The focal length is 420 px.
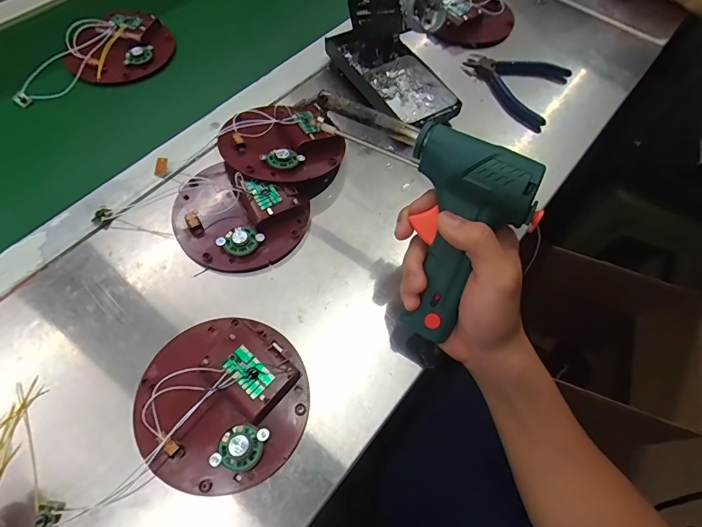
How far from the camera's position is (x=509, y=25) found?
0.559 m

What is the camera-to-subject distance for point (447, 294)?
0.977 feet

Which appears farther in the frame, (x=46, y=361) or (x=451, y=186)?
(x=46, y=361)

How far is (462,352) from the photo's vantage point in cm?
31.8

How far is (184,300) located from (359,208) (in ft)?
0.588

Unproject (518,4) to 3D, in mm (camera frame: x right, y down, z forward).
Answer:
(262, -404, 649)

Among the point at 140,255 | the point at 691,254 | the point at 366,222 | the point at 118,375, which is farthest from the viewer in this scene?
the point at 691,254

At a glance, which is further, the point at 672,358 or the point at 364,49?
the point at 672,358

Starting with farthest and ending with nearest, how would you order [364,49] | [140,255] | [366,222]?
[364,49]
[366,222]
[140,255]

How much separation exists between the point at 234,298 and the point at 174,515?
6.20 inches

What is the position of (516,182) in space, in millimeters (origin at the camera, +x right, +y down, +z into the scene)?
(104, -51, 262)

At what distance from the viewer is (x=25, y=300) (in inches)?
13.45

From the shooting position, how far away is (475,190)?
10.75 inches

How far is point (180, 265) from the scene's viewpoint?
36.2 cm

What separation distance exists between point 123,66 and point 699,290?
48.08 inches

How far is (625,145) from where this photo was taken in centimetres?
72.9

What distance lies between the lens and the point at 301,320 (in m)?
0.343

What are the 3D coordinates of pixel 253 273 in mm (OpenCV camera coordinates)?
(-85, 9, 364)

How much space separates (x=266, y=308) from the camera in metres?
0.348

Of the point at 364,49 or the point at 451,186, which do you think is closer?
the point at 451,186

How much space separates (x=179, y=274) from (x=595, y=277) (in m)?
1.000

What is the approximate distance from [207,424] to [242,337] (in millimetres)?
64

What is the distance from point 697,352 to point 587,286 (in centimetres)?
40.8
